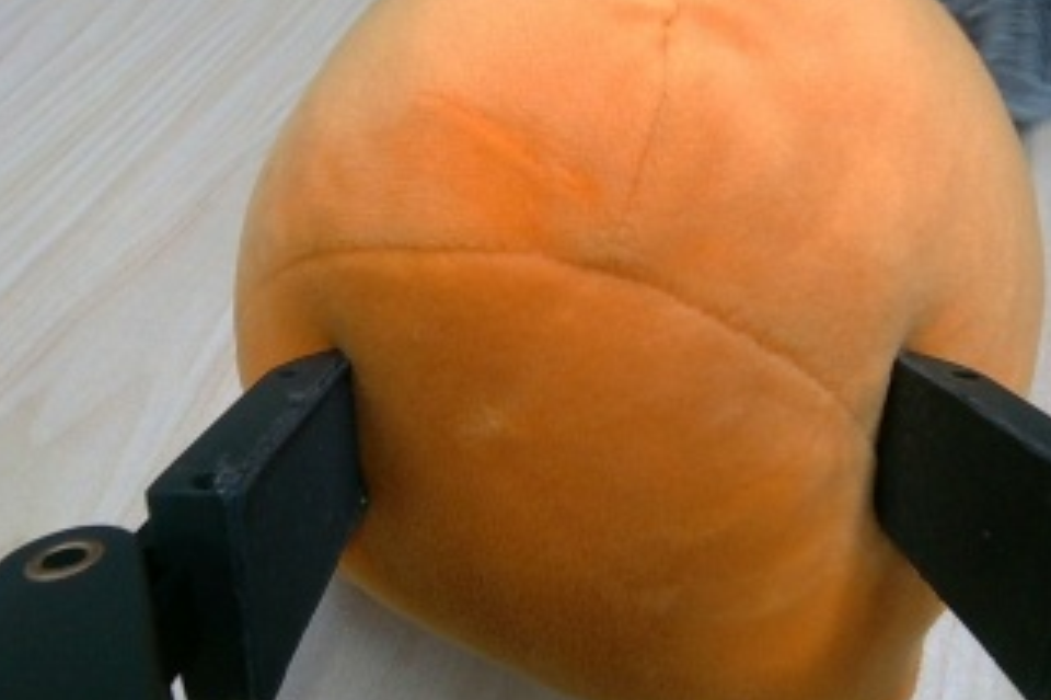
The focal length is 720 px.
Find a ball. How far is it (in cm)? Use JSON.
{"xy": [645, 346], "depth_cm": 7.6}
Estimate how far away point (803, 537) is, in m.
0.08
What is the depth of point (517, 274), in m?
0.08
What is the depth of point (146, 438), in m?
0.16
